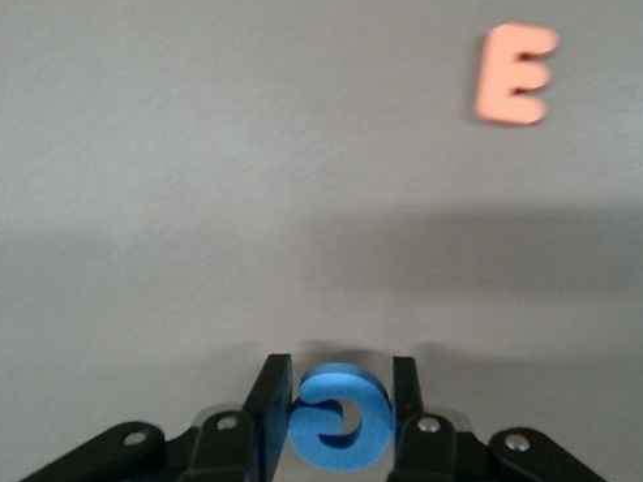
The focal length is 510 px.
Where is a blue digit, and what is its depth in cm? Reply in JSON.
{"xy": [317, 418], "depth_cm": 15.4}
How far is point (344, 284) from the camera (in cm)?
18.0
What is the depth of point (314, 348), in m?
0.180
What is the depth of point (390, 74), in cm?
17.7
